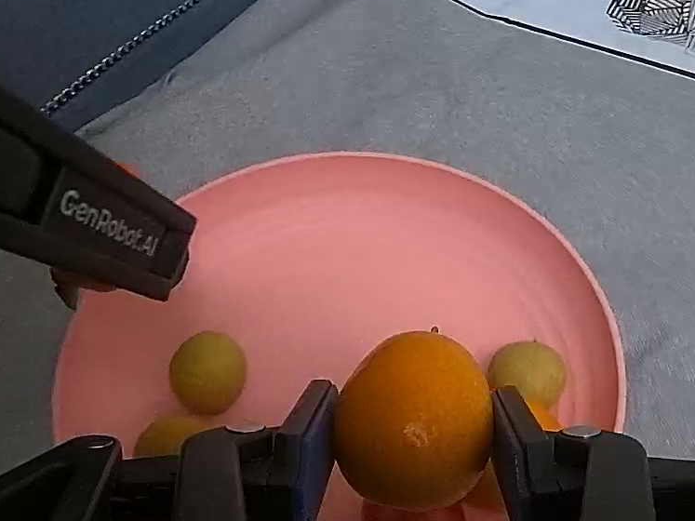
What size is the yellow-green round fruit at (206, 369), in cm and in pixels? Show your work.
True size ≈ 2.7 cm
Edges: (181, 344), (236, 399)
Size in pixels = √((236 − 181)² + (399 − 344)²) = 78 px
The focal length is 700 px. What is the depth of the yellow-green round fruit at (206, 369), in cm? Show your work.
Distance from the camera = focal length × true size ÷ size in pixels = 700 × 2.7 ÷ 78 = 24.2 cm
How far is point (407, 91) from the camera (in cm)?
36.9
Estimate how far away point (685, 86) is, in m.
0.38
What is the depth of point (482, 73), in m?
0.38
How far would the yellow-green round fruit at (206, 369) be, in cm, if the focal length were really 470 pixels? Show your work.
Distance from the camera = focal length × true size ÷ size in pixels = 470 × 2.7 ÷ 78 = 16.3 cm
